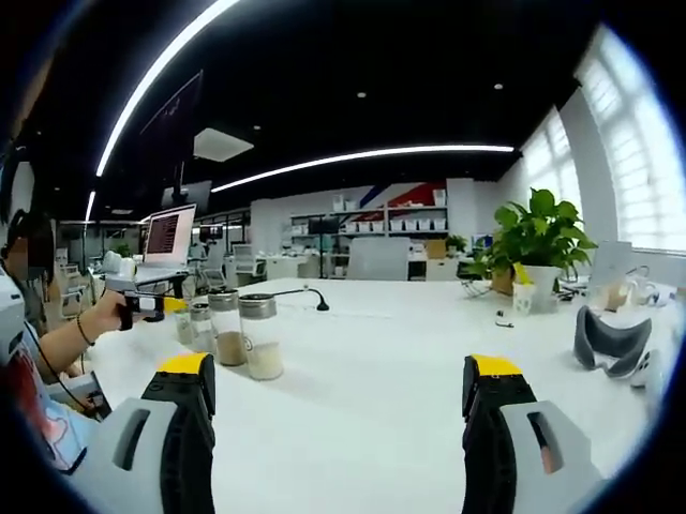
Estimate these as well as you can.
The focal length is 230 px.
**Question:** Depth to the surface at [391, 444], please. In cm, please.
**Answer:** The surface at [391, 444] sits about 15.8 centimetres away.

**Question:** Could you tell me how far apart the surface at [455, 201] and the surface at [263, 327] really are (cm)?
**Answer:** roughly 537.5 centimetres

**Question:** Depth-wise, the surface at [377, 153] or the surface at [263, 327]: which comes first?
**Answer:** The surface at [263, 327] is closer to the camera.

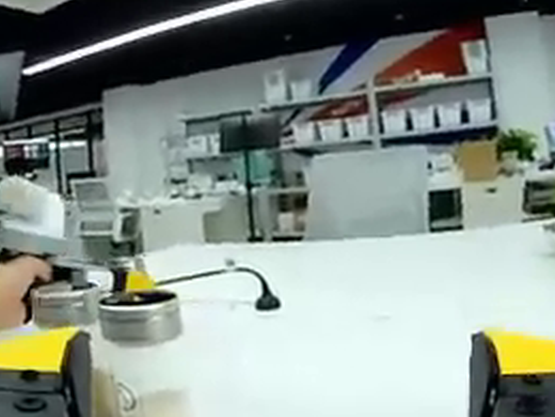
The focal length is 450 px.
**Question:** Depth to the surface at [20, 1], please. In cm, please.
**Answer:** The surface at [20, 1] sits about 302.1 centimetres away.

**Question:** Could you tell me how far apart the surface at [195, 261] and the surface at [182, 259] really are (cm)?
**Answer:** roughly 4.0 centimetres

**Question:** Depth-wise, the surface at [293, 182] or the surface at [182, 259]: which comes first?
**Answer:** The surface at [182, 259] is closer to the camera.

